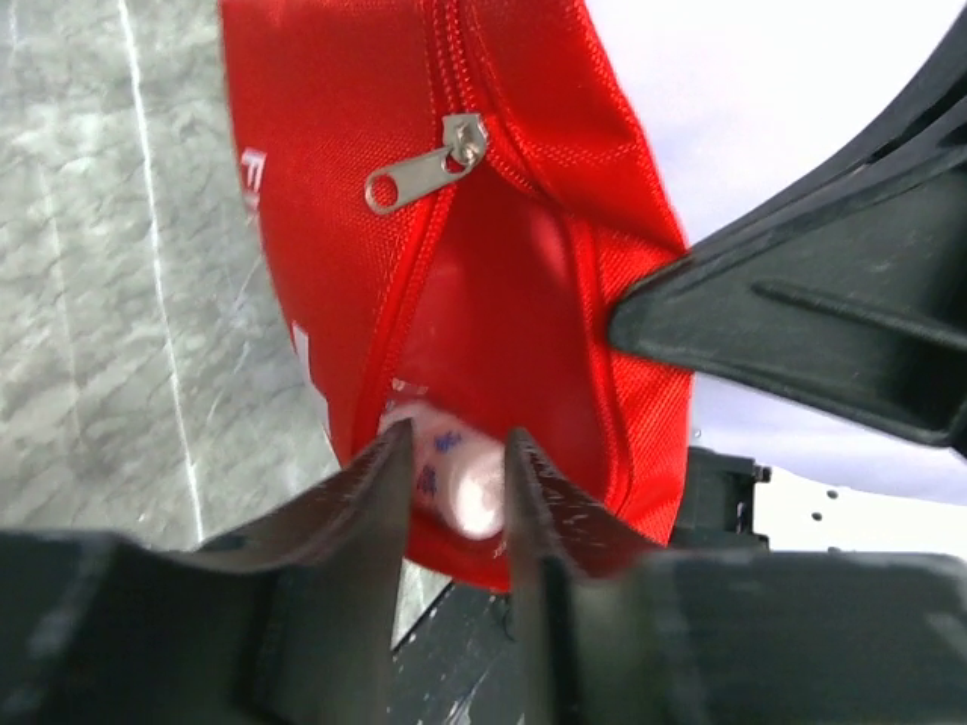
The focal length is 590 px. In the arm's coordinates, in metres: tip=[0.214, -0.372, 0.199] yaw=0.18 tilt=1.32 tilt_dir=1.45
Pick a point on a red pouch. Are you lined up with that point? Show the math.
Red pouch: pixel (475, 293)
Spot straight below the gripper: (163, 482)
Offset right in the picture ≈ -0.006 m (measured parallel to the ground, though from here the point appears right of the landing spot)
Offset up in the picture ≈ 0.035 m
Picture right, in the arm's axes = (cos(yaw), sin(yaw)) = (cos(0.18), sin(0.18)) = (0.984, 0.179)
Picture up, in the arm's axes = (-sin(yaw), cos(yaw)) = (-0.179, 0.984)
Move = offset right × picture right + offset up × picture up = -0.006 × (0.984, 0.179) + 0.035 × (-0.179, 0.984) = (-0.012, 0.033) m
New position = tip + move = (0.214, -0.372) + (-0.012, 0.033) = (0.202, -0.339) m
Length of the move = √((-0.012)² + 0.033²) = 0.035 m
Lined up (within 0.02 m)? 0.035 ≥ 0.02, so no
